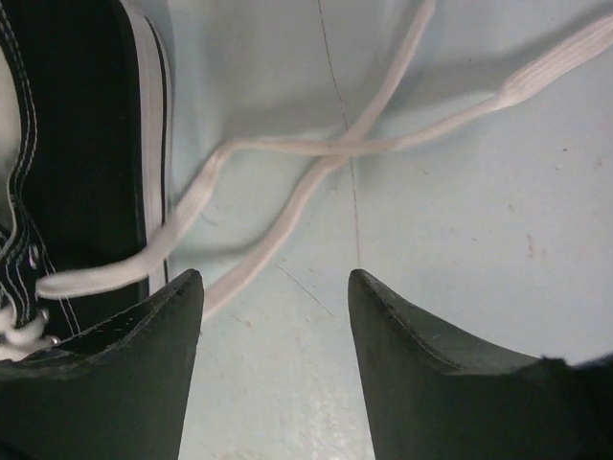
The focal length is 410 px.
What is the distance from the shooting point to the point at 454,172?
0.167 metres

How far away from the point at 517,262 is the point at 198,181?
0.451ft

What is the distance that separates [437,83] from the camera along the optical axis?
160 millimetres

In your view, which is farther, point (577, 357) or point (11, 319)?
point (577, 357)

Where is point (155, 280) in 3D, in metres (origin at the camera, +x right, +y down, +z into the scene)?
(-0.066, 0.022, 0.177)

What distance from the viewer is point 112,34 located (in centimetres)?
13.4

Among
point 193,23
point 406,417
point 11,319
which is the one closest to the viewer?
point 406,417

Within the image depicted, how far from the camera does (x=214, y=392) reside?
0.207 metres

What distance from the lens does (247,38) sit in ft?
0.542

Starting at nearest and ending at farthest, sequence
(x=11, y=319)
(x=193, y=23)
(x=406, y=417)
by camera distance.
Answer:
(x=406, y=417) → (x=11, y=319) → (x=193, y=23)

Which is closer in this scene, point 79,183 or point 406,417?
point 406,417

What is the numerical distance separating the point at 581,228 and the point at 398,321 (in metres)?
0.110

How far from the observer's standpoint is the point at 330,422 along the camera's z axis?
20.1 cm

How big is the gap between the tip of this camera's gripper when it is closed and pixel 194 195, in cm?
6.2

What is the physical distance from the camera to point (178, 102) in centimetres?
17.5

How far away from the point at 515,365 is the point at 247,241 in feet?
0.437

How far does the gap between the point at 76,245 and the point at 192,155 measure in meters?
0.061

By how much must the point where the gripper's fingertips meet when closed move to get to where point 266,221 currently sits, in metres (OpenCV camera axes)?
(-0.006, -0.022, 0.033)

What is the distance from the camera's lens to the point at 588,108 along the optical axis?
155mm

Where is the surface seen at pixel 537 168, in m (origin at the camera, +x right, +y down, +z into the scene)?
(0.087, -0.023, 0.162)

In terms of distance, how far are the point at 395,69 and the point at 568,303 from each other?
0.116 m

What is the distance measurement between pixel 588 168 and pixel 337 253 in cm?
9.9

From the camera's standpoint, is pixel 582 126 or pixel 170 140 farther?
pixel 170 140

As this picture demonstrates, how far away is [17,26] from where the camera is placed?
118 millimetres

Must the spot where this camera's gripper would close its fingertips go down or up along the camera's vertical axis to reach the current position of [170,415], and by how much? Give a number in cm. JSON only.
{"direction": "down", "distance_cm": 2.9}

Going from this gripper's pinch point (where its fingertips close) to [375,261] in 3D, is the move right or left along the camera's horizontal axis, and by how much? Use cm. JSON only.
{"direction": "right", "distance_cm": 4.1}

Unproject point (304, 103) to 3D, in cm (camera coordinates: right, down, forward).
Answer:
(-0.1, -5.1, 16.8)
